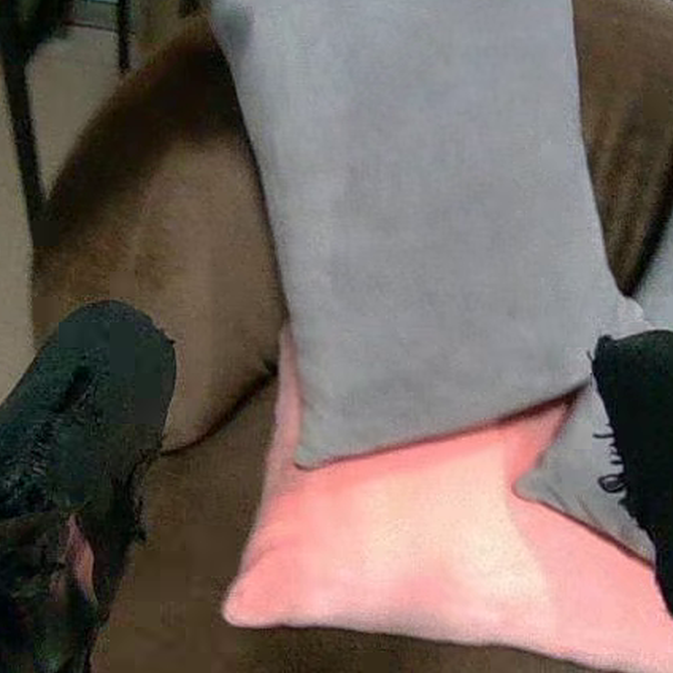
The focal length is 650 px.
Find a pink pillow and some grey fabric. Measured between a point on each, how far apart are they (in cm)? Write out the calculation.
Pink pillow: at (407, 542), depth ≈ 42.5 cm
Grey fabric: at (399, 46), depth ≈ 42.0 cm
Offset across the image ≈ 32.4 cm
Depth offset = 42.5 − 42.0 = 0.5 cm
Straight-line distance = √(offset across the image² + depth offset²) = √(32.4² + 0.5²) = 32.4 cm
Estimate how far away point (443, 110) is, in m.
0.435
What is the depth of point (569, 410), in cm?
49.4
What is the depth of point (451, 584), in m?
0.420
